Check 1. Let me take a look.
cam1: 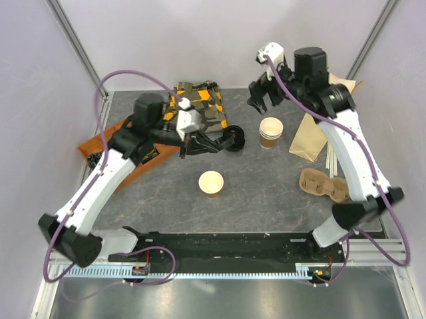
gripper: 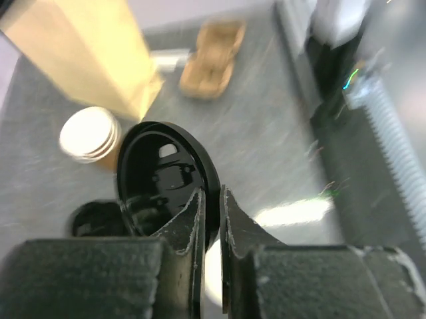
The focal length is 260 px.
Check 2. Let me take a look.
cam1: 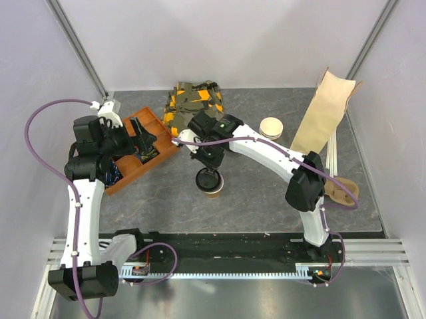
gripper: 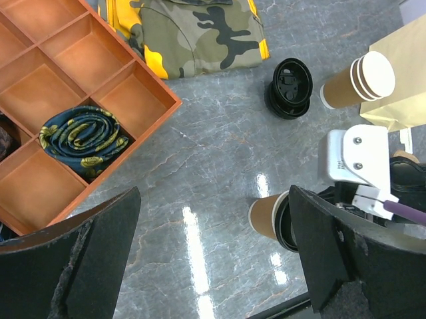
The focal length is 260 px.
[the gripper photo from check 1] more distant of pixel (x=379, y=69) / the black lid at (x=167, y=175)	Pixel (x=379, y=69)
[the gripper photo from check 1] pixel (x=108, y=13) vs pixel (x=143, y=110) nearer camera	Pixel (x=108, y=13)
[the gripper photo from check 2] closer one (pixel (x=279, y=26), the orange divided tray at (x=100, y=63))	The orange divided tray at (x=100, y=63)
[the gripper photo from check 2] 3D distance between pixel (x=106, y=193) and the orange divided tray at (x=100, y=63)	19 centimeters
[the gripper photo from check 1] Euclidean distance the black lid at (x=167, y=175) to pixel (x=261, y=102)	45 centimeters
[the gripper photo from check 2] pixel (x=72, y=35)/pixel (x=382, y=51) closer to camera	Pixel (x=72, y=35)
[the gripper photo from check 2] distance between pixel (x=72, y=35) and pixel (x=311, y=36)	49 centimeters
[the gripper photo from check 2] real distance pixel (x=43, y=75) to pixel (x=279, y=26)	46 centimeters
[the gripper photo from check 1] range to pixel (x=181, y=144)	15 centimeters
